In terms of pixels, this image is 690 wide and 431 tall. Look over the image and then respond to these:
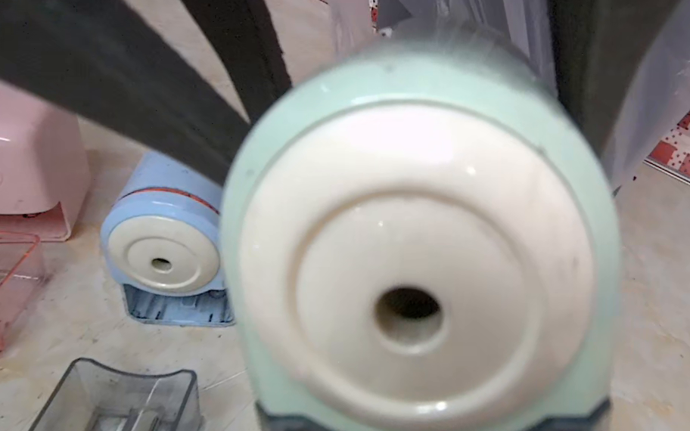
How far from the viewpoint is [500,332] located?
61 millimetres

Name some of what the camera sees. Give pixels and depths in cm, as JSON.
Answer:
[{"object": "pale green pencil sharpener", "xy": [420, 263], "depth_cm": 6.0}]

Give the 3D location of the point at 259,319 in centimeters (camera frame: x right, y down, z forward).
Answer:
(-1.0, 1.3, 6.9)

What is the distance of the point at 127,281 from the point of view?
0.27 meters

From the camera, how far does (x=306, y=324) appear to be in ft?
0.22

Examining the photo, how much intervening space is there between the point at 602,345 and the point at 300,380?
41mm

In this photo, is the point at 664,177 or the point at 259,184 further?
the point at 664,177

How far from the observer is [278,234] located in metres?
0.06

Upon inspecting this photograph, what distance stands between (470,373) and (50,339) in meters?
0.29

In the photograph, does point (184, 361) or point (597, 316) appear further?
point (184, 361)

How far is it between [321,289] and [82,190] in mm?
335

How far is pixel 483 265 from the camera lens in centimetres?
5.8

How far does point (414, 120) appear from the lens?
5.6 centimetres

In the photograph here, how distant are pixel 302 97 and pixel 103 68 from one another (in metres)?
0.03

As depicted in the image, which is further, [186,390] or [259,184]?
[186,390]

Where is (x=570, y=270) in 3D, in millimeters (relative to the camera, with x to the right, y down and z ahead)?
(27, 6, 57)

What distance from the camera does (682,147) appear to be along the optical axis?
1.704ft

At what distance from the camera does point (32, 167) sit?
298 mm
